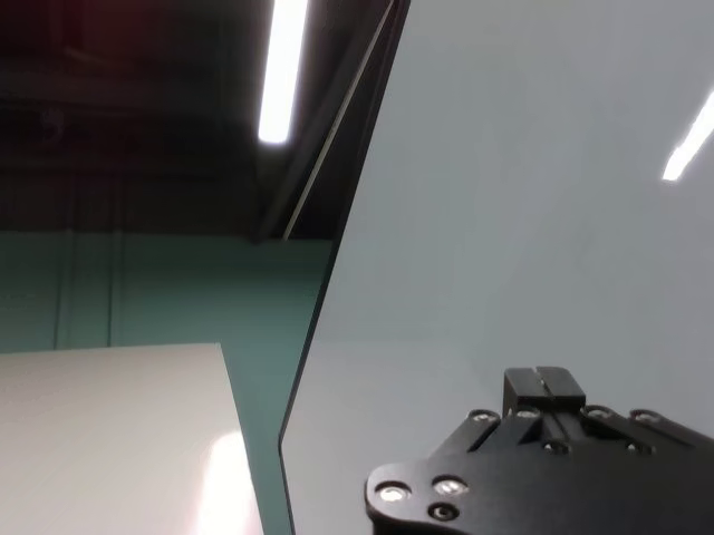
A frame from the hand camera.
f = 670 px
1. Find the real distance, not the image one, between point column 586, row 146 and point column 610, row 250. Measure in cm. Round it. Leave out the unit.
5
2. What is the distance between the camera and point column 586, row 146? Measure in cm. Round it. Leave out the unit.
32
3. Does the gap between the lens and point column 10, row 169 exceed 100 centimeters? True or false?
True
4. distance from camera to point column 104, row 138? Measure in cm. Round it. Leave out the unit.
222
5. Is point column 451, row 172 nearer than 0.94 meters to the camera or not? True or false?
True
